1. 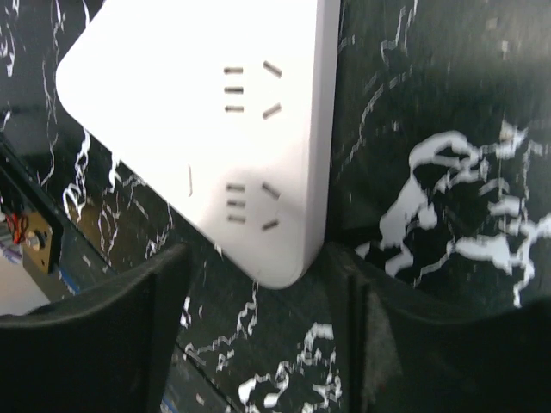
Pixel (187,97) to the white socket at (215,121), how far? 1.4 cm
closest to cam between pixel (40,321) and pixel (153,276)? pixel (40,321)
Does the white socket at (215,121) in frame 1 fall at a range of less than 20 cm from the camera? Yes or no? yes
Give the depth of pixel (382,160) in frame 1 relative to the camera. 13.1 cm
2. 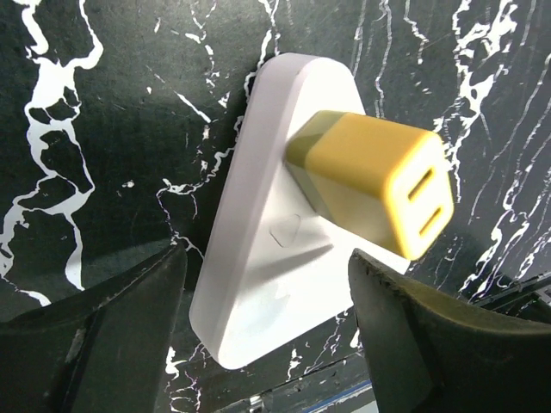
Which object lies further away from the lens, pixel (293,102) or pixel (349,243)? pixel (349,243)
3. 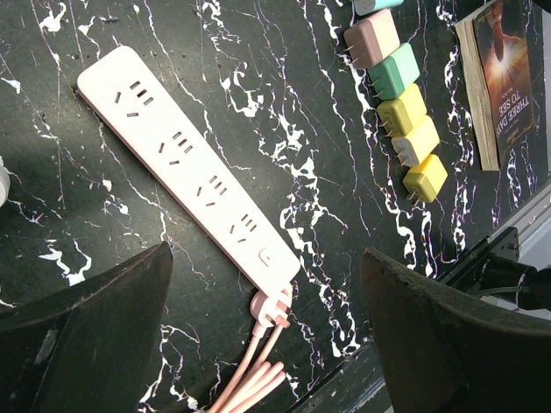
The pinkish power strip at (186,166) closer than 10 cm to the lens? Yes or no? no
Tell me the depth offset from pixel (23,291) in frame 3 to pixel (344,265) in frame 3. 15.9 cm
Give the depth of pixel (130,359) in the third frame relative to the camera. 10.4 cm
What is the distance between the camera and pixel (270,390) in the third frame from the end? 20.4 cm
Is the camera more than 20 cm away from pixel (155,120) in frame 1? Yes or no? no
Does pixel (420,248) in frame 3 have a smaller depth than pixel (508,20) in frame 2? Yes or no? no
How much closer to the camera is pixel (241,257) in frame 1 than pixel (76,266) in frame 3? 11.0 cm
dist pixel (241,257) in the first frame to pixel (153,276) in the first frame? 4.0 cm
